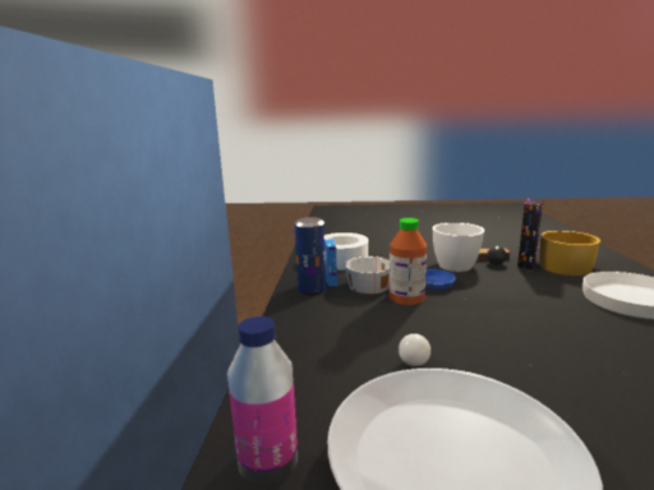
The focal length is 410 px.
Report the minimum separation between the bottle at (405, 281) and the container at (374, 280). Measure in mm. 8
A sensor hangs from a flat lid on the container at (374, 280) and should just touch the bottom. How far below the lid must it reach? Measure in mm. 40
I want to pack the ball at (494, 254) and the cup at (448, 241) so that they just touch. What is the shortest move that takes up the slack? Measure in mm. 24
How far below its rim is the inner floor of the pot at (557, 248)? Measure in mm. 60
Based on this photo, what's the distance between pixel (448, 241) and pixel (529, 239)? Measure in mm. 165
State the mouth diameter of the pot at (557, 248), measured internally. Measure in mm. 94
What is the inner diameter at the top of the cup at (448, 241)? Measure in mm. 93
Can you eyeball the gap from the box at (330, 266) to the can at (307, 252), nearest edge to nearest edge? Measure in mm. 8
